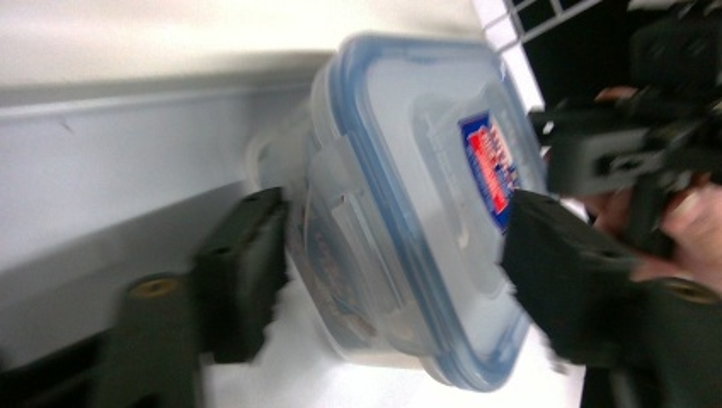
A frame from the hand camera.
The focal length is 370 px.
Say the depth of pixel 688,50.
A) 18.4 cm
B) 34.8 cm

A)

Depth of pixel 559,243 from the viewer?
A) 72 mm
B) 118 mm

A)

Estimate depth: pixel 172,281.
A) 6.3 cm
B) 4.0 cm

A)

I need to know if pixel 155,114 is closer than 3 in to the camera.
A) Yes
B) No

B)

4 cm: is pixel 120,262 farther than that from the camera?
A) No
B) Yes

B)

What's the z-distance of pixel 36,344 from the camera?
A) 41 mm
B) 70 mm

B)

